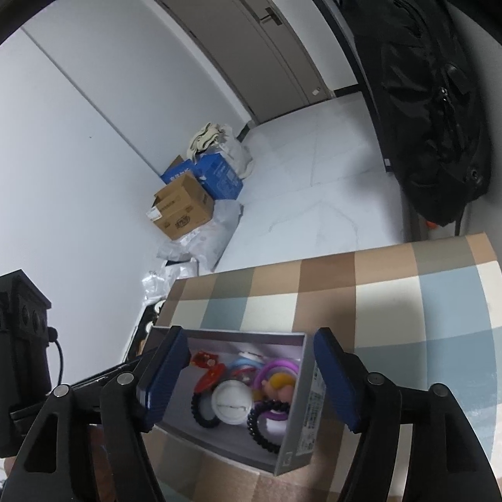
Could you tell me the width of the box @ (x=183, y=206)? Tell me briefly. The width across the box @ (x=183, y=206) works out to 29.2 centimetres.
